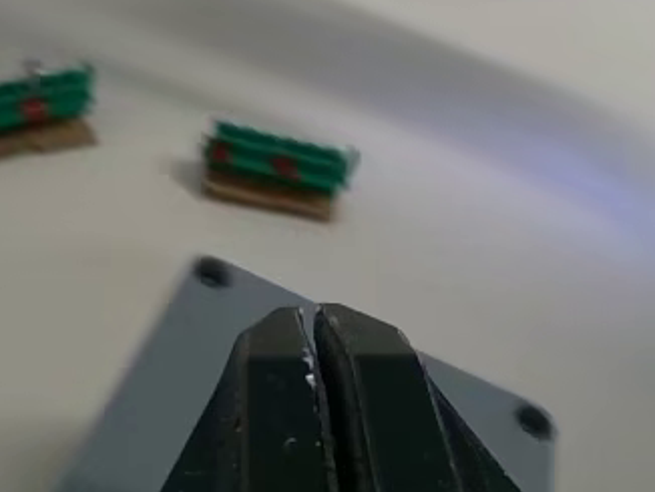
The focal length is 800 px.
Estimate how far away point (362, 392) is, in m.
0.07
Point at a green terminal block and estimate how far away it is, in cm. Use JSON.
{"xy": [258, 169], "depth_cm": 24.2}
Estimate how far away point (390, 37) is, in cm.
36.7
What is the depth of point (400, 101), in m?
0.33
